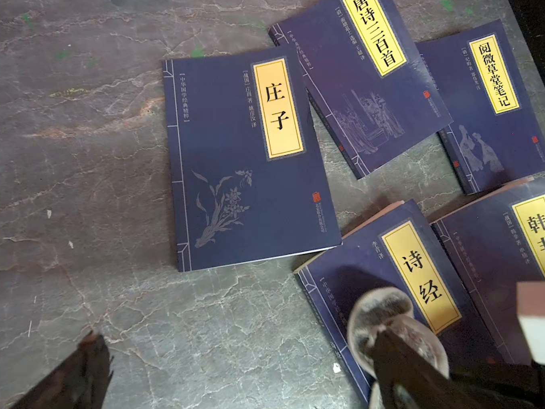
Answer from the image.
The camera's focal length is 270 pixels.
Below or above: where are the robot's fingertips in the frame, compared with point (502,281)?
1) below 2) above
1
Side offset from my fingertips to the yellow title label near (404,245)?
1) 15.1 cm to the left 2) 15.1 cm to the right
2
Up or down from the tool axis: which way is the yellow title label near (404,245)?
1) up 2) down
2
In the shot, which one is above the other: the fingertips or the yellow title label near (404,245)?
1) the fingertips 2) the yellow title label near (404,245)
2
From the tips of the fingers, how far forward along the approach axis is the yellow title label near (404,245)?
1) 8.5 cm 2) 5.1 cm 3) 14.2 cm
3
